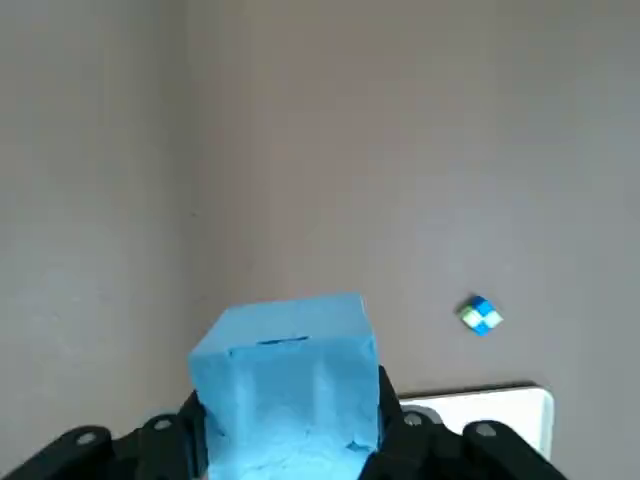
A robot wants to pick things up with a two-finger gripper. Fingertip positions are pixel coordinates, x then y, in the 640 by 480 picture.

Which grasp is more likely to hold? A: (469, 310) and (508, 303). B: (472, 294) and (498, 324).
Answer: B

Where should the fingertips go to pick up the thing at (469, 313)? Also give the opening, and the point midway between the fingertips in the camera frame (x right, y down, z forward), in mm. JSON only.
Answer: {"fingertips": [[462, 329], [495, 299]], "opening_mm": 64, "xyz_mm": [229, 106, 560]}

